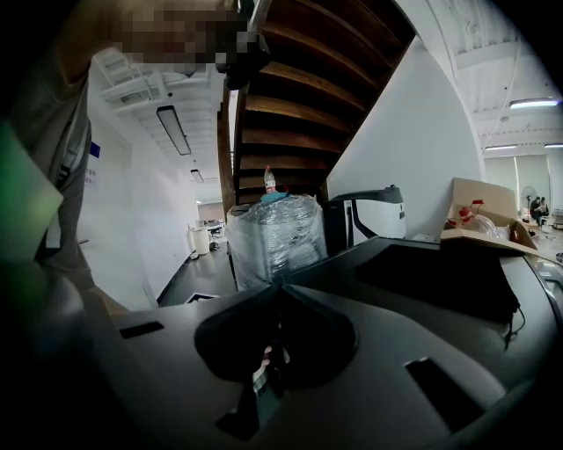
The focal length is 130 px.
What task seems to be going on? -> Unclear; possibly handling items on a table
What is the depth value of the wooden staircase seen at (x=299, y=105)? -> 0.927 metres
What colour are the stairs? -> Brown
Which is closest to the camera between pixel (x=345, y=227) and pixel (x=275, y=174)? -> Pixel (x=345, y=227)
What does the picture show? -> A wide-angle view of an indoor space with a dark surface in front, a plastic-wrapped object, an open cardboard box and the underside of a staircase, with part of a person at the left.
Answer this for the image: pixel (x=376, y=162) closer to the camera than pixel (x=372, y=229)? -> No
